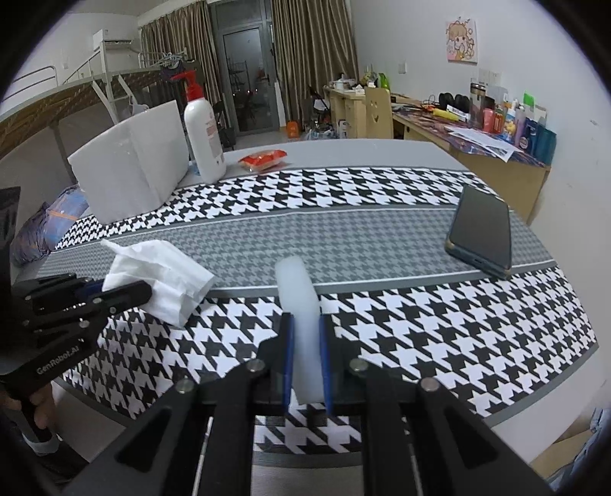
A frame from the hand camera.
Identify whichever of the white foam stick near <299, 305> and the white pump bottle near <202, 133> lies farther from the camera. white pump bottle
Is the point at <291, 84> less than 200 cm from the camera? No.
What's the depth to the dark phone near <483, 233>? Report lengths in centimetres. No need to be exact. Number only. 19
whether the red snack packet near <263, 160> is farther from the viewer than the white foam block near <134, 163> Yes.
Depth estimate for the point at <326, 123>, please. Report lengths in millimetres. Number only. 2192
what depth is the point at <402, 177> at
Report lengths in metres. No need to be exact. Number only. 0.31
